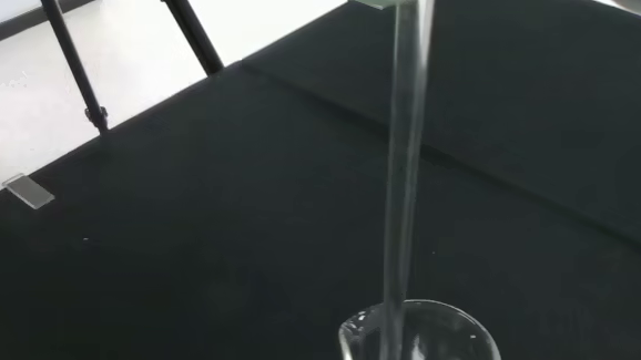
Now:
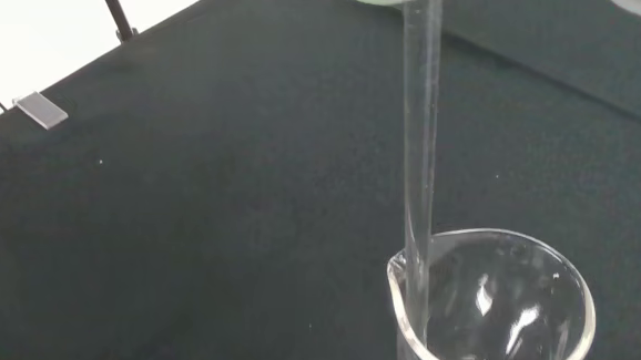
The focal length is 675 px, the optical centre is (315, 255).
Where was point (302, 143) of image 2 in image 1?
[265, 223]
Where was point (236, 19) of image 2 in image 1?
[206, 113]
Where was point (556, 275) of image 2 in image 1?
[473, 336]
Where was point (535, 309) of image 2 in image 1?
out of view
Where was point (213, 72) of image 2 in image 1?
[186, 160]
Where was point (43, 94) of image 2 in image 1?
[31, 177]
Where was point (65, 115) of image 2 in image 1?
[52, 197]
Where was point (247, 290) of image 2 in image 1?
[219, 353]
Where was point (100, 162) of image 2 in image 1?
[85, 239]
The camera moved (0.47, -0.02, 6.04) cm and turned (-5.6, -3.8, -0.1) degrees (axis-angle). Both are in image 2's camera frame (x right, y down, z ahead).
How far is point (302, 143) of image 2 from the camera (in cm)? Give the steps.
Same point in image 1: (265, 223)
Lens distortion: small
Without the rotation = (265, 223) rotated by (5.6, 3.8, 0.1) degrees = (310, 156)
Shift in y = 156 − 143 = 13 px
Pixels from centre = 156 − 255 = -99 px
Depth = (focal length × move down − pixels from centre × move ahead) / shift = (675 × (-0.02) − (-99) × 6.04) / 13 = (-13.5 − (-597.96)) / 13 = 584.46 / 13 = 45.0 cm
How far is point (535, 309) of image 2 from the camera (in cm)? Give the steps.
Same point in image 1: out of view, so can't triangulate
Depth by eye ≈ 25.8 cm
